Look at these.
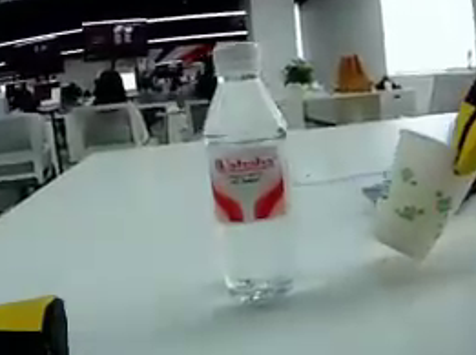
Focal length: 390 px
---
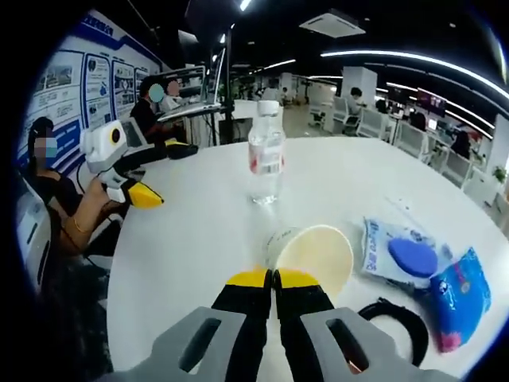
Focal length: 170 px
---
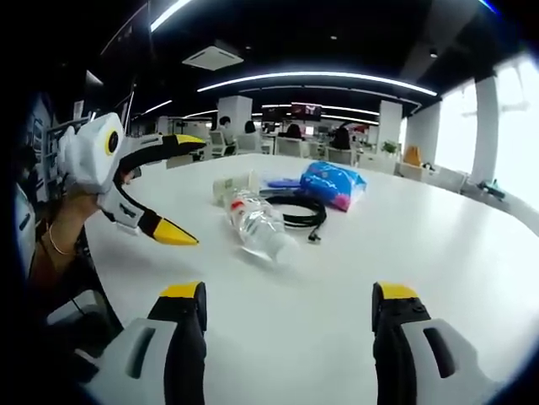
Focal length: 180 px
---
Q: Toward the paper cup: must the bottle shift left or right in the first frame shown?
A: right
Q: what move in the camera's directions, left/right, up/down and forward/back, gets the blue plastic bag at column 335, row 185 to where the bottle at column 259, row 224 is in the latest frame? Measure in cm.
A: 14.2 to the left, then 6.8 down, then 17.8 back
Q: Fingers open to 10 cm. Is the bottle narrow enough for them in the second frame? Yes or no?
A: yes
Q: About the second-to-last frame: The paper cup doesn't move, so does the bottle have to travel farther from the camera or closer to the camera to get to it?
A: closer
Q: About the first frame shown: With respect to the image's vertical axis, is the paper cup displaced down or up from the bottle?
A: down
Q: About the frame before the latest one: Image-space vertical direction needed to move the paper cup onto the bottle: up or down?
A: up
